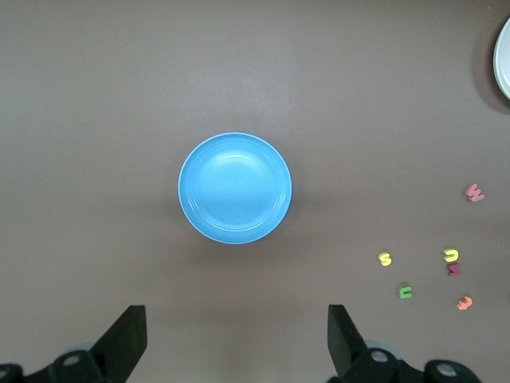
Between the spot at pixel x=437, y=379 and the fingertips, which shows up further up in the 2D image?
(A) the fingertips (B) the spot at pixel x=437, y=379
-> (A)
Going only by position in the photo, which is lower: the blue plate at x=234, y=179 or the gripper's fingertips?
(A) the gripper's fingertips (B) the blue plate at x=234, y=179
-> (A)
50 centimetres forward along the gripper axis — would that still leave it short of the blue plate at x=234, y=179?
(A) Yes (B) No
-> (B)
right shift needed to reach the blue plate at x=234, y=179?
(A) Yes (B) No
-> (B)
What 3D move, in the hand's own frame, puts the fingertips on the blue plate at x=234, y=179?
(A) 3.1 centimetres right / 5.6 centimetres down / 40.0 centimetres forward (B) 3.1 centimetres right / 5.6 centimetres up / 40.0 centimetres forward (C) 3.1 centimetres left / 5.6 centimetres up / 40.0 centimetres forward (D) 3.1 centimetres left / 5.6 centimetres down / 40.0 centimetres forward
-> (C)
